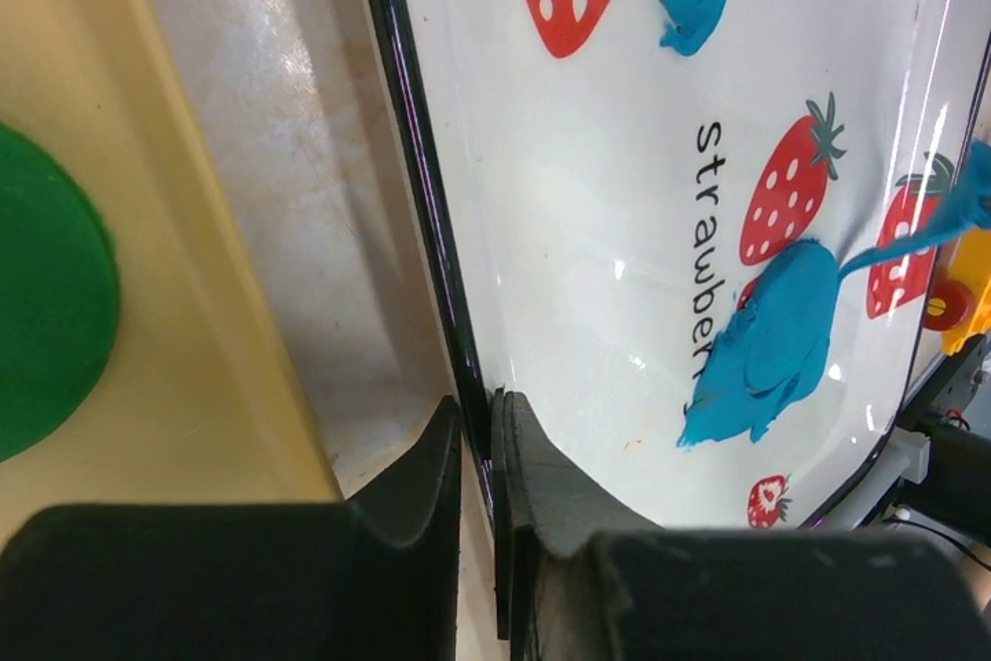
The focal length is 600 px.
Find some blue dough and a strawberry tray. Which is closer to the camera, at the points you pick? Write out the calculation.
Blue dough: pixel (770, 350), depth: about 23.9 cm
Strawberry tray: pixel (628, 165), depth: about 16.0 cm
Depths: 16.0 < 23.9
Closer: strawberry tray
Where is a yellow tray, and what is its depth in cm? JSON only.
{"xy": [190, 430], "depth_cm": 11.5}
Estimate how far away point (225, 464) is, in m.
0.122
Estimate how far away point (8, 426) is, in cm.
9.4
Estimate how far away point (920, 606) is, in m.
0.031
